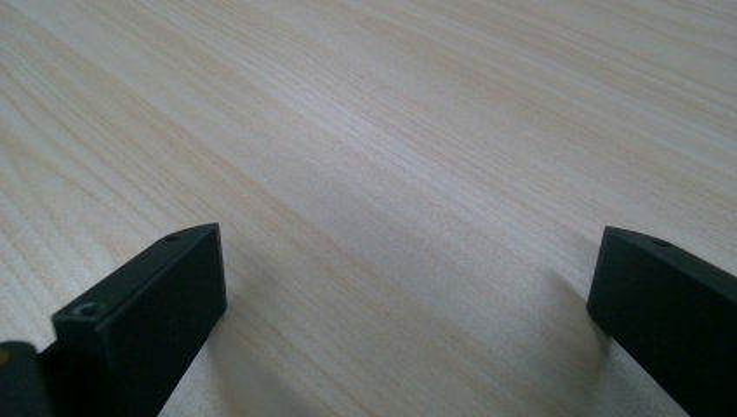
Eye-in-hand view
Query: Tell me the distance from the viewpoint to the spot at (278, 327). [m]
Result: 0.095 metres.
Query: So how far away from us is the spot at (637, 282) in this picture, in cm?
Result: 6.8 centimetres.
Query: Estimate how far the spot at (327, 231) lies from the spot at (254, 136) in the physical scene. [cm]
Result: 4.2 centimetres.
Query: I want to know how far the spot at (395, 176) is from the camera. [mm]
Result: 115 millimetres.
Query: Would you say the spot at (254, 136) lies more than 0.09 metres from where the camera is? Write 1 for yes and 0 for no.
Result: 1
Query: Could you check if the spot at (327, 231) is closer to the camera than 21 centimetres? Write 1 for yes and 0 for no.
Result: 1
